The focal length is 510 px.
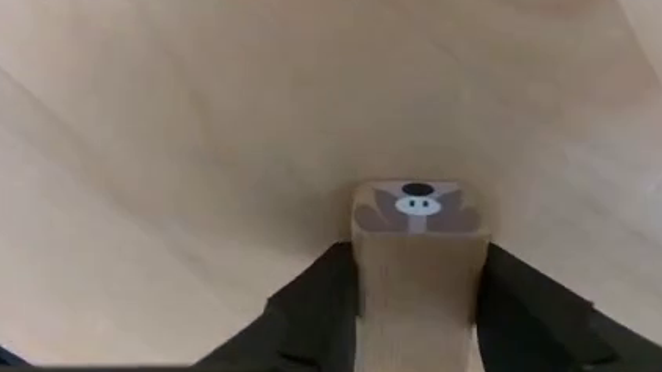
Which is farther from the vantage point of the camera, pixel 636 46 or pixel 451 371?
pixel 451 371

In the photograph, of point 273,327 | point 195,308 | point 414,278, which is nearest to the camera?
point 273,327

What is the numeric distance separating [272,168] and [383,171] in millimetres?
20

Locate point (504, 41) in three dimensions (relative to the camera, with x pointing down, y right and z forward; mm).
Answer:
(-21, 26, 73)

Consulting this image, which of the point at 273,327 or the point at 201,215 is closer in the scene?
the point at 273,327

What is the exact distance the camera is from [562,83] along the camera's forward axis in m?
0.075

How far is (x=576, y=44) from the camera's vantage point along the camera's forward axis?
7.1cm

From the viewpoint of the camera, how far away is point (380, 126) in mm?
84

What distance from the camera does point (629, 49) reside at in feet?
0.231

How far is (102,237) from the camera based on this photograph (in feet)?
0.363

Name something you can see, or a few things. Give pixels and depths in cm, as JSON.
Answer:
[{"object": "desk", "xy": [176, 76], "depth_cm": 8.5}]

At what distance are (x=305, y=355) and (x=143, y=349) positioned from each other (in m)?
0.087

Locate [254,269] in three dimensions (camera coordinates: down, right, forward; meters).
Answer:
(0.018, -0.016, 0.109)

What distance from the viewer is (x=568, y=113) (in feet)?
0.255

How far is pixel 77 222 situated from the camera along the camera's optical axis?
10.9 centimetres

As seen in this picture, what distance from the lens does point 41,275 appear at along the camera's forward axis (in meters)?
0.121

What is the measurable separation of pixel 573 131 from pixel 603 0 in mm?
21

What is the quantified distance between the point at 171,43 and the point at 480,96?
0.163 feet
